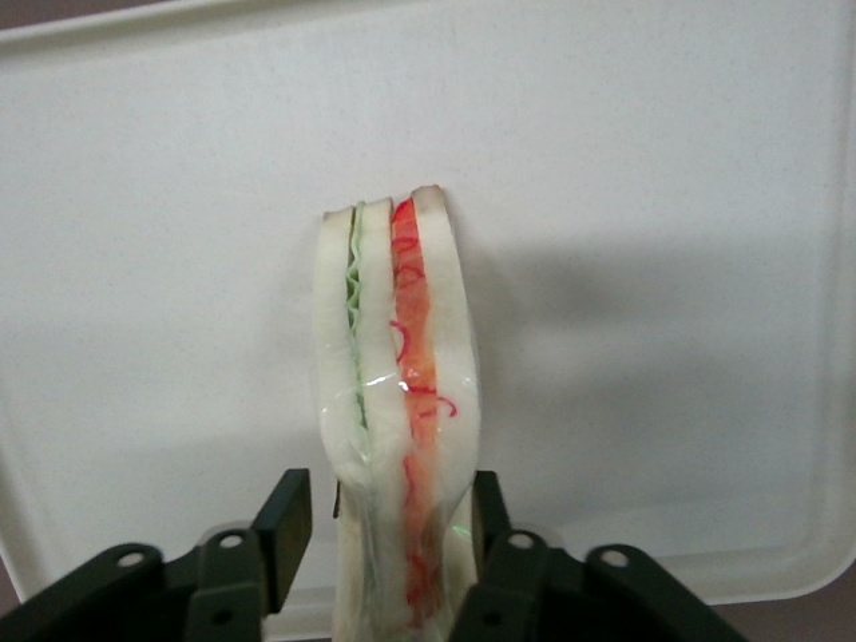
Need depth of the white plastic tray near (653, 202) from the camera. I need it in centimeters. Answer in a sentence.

The z-distance from the camera to the white plastic tray near (653, 202) is 19.2 cm.

